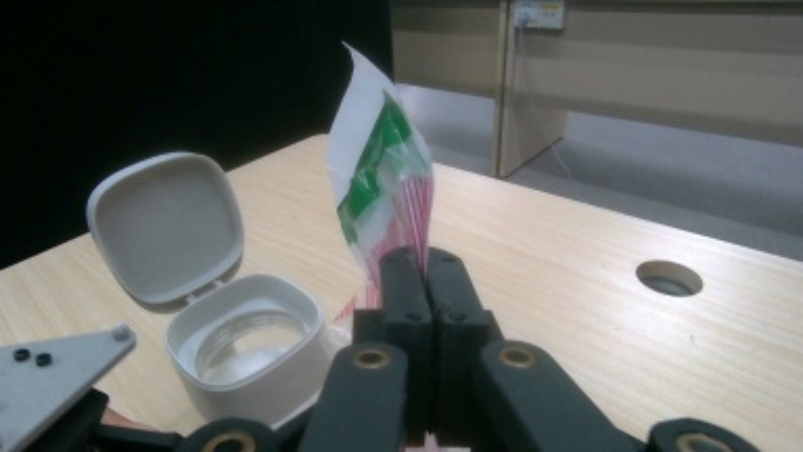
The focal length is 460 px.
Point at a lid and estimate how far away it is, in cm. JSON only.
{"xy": [164, 208], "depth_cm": 23.7}
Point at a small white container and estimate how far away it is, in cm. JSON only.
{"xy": [245, 344], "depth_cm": 26.8}
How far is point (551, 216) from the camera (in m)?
0.481
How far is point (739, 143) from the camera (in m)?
2.074
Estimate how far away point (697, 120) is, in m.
1.389
